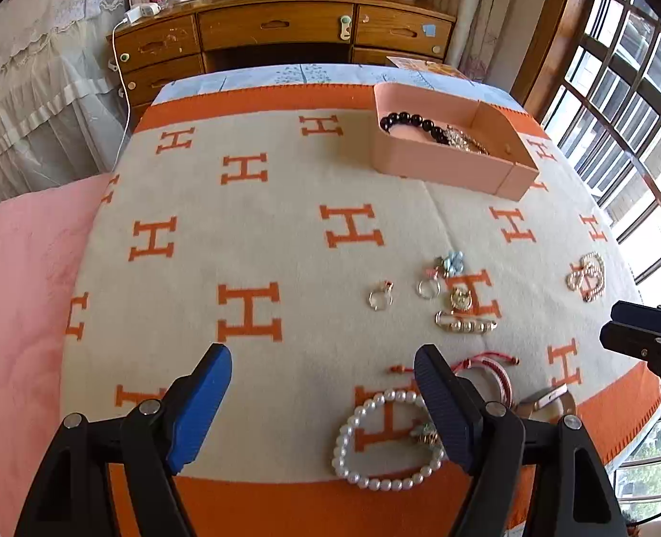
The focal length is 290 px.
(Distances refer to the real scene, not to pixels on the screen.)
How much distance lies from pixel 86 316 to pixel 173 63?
0.964 m

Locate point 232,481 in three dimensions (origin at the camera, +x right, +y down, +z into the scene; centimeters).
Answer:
(-6.0, 13.4, 14.1)

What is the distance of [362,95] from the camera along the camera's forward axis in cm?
35.3

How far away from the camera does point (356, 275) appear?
21.8 centimetres

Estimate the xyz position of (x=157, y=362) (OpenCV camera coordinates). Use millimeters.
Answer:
(-122, 66, 174)

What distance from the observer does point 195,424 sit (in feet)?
0.247

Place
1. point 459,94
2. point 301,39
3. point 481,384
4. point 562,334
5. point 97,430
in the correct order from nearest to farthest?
point 97,430 < point 481,384 < point 562,334 < point 459,94 < point 301,39

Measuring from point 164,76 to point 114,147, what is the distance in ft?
1.174

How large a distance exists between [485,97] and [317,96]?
31.4 centimetres

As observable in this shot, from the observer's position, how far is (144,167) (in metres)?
0.266

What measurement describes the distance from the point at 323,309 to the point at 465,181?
196 millimetres

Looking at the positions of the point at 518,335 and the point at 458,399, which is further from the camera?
the point at 518,335

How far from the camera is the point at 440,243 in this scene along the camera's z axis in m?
0.238

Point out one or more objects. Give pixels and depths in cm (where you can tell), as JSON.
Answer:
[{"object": "pink quilt", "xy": [2, 307]}, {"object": "pearl necklace", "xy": [584, 271]}, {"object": "wooden dresser", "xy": [273, 30], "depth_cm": 68.8}, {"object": "pearl bracelet", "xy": [385, 442]}, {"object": "black bead bracelet", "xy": [414, 121]}, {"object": "pink box", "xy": [440, 166], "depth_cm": 25.6}]

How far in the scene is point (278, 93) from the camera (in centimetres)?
34.5

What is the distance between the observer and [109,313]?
186 mm

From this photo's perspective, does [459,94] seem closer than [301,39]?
Yes

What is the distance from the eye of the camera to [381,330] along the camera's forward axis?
0.198 meters
